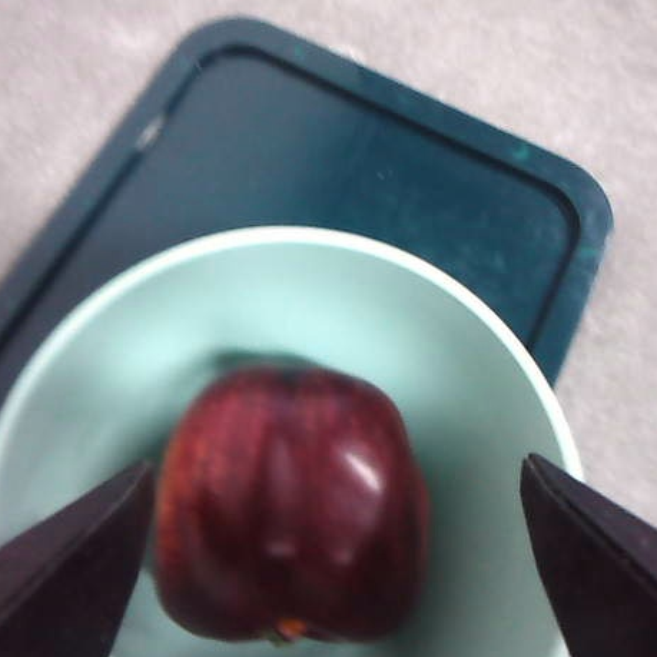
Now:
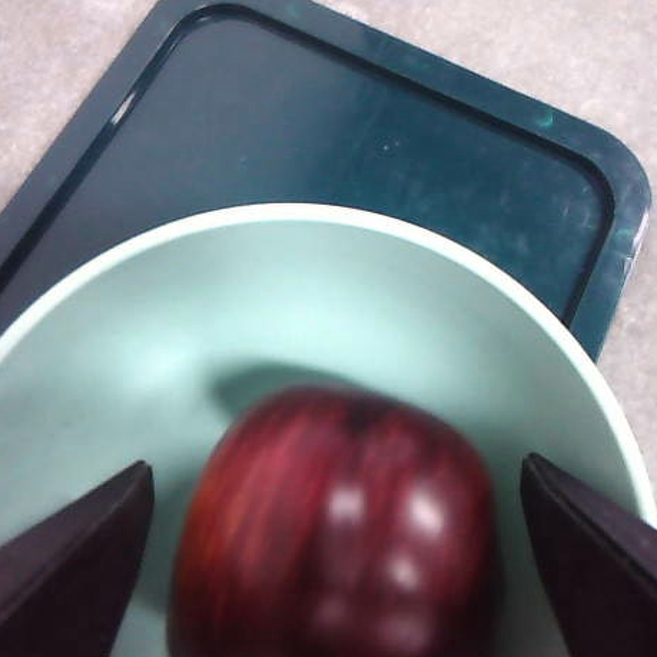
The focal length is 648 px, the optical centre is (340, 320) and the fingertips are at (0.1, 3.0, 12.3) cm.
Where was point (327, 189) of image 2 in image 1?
[326, 212]
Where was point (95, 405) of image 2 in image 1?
[121, 402]
